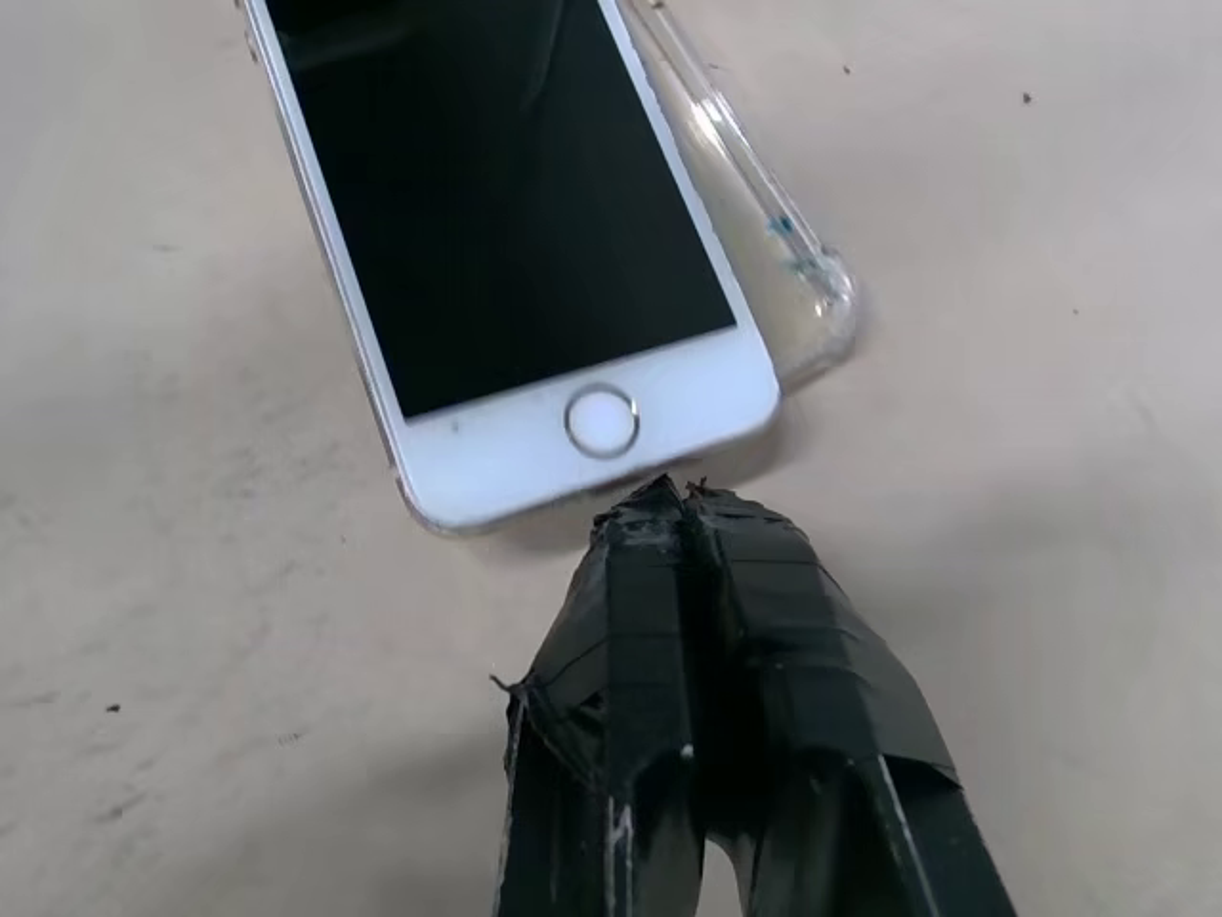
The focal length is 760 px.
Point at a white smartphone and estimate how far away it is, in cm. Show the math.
Position in the image: (499, 373)
Edges: (332, 274), (679, 155)
Size in pixels = √((679 − 332)² + (274 − 155)²) = 367 px
Real size ≈ 5.7 cm
Distance = focal length × real size ÷ size in pixels = 760 × 5.7 ÷ 367 = 11.8 cm
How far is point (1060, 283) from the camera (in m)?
0.137
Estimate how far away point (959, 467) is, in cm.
12.8
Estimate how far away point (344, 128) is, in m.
0.112
